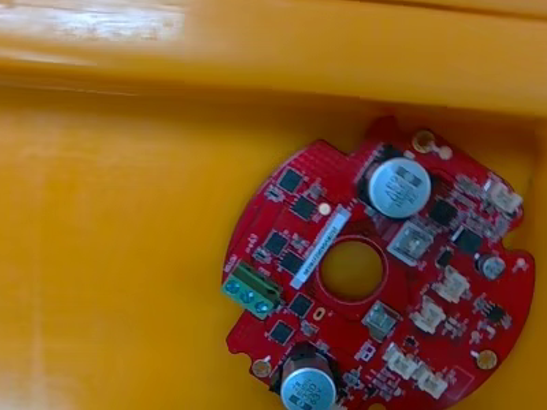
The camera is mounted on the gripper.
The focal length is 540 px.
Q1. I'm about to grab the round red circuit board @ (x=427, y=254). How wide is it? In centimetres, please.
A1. 9.1

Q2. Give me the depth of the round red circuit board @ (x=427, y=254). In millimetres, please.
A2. 158

